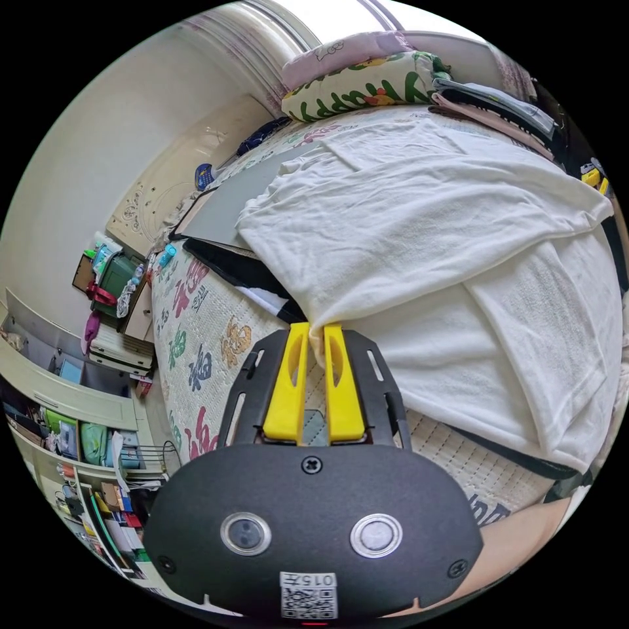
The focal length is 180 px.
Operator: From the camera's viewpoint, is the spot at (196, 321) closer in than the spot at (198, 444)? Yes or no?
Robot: No.
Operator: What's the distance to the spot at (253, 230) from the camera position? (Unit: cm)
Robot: ~54.7 cm.
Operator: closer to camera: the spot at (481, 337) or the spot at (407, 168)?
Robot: The spot at (481, 337).
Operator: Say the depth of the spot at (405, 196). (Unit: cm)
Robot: ~32.1 cm.
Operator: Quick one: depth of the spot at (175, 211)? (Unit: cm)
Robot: ~203.2 cm.
